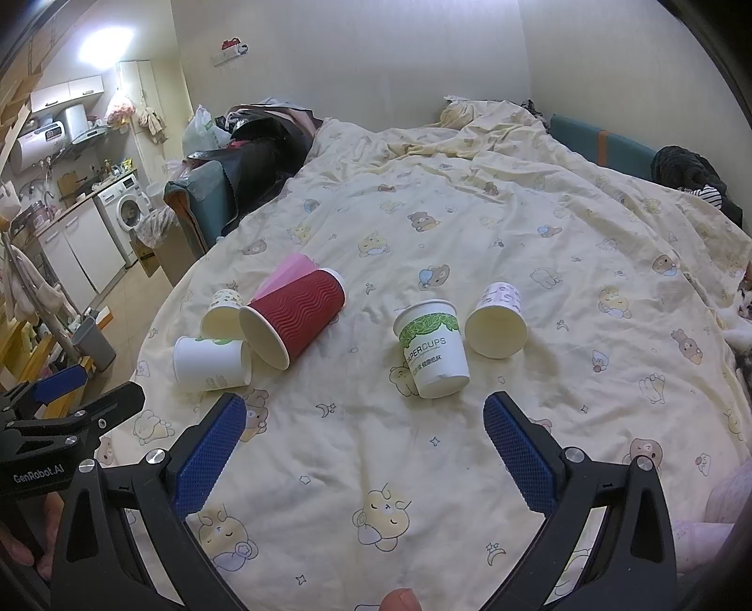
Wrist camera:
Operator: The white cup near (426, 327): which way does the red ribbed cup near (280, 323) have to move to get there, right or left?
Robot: right
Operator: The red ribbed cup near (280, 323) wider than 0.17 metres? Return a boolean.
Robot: false
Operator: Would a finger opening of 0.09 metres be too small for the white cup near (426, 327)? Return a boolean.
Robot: false
